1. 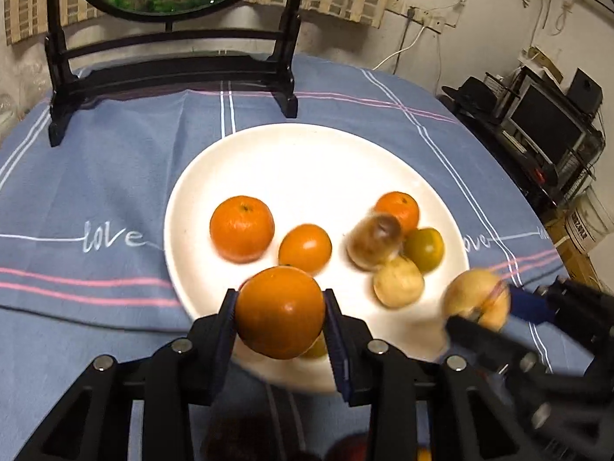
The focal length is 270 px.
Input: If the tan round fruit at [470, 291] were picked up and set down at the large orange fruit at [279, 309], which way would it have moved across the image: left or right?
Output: Left
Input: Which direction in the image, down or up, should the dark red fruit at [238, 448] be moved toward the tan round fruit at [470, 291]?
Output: Up
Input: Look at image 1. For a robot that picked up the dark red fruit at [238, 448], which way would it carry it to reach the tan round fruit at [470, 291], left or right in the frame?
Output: Right
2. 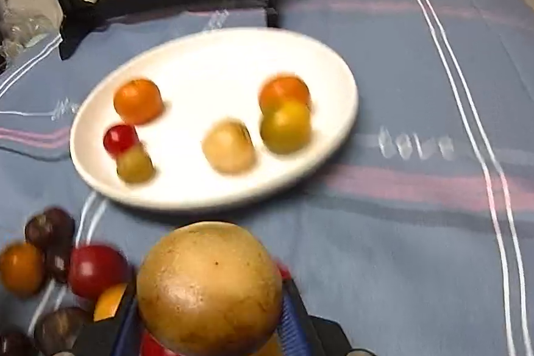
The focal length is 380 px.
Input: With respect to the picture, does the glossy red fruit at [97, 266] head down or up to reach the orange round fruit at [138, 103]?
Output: Up
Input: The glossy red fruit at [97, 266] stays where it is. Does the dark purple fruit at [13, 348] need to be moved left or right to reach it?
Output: Right
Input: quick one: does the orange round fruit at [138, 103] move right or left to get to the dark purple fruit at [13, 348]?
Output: Left
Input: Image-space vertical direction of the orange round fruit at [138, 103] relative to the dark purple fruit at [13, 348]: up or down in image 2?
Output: Up
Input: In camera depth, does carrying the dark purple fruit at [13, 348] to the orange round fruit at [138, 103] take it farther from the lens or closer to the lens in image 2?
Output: Farther
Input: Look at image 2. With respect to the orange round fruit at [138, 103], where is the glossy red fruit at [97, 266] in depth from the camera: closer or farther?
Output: Closer
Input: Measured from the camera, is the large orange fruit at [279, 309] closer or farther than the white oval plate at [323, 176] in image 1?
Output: Closer
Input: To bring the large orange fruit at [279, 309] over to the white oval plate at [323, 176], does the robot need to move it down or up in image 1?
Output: Up
